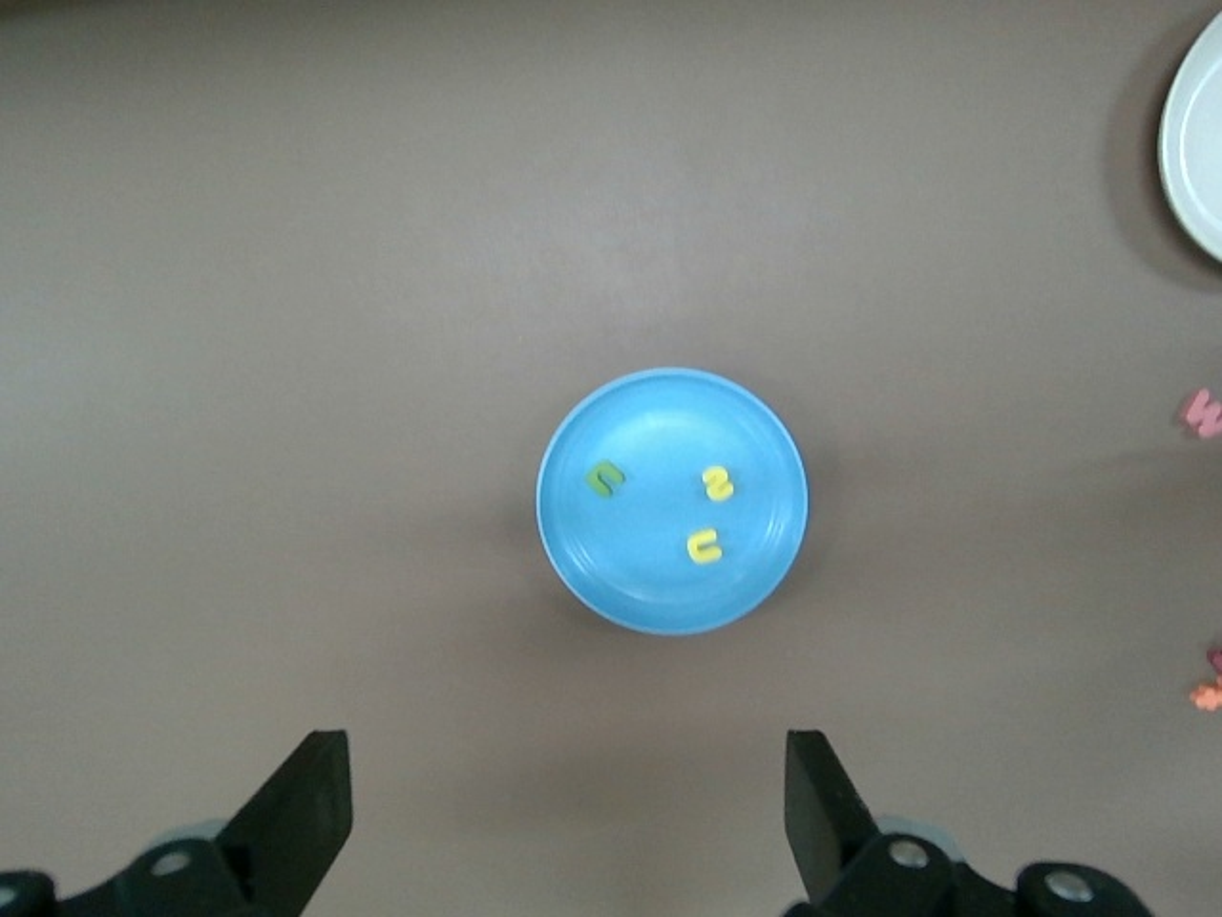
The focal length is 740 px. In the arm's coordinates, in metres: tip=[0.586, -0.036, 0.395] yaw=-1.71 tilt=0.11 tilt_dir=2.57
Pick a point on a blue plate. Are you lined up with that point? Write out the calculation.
Blue plate: at (625, 505)
Where the gripper would land: (626, 452)
Gap right in the image ≈ -0.002 m
Gap up in the image ≈ -0.040 m
Image right, in the arm's axes = (cos(yaw), sin(yaw)) = (cos(-1.71), sin(-1.71)) = (-0.139, -0.990)
Image up, in the arm's axes = (-sin(yaw), cos(yaw)) = (0.990, -0.139)
Move = gap right * image right + gap up * image up = -0.002 * (-0.139, -0.990) + (-0.040) * (0.990, -0.139) = (-0.039, 0.008) m
Target = tip + move = (0.586, -0.036) + (-0.039, 0.008) = (0.547, -0.028) m
Distance to move = sqrt((-0.039)^2 + 0.008^2) = 0.040 m
Lined up (within 0.02 m)? 0.040 >= 0.02, so no
